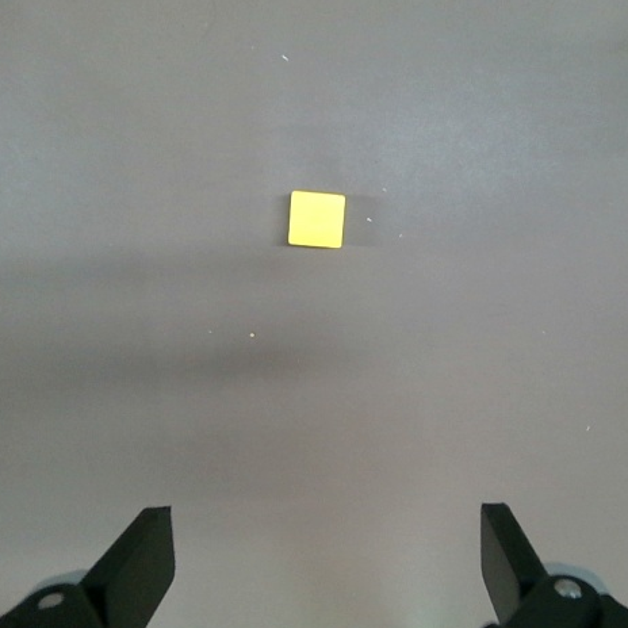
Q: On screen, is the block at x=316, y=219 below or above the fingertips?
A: Above.
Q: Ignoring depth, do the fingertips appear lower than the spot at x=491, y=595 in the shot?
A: No.
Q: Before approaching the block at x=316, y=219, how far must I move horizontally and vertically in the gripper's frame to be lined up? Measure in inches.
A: 1.1 in to the left and 4.6 in up.
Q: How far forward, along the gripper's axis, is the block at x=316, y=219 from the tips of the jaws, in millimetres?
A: 336 mm.
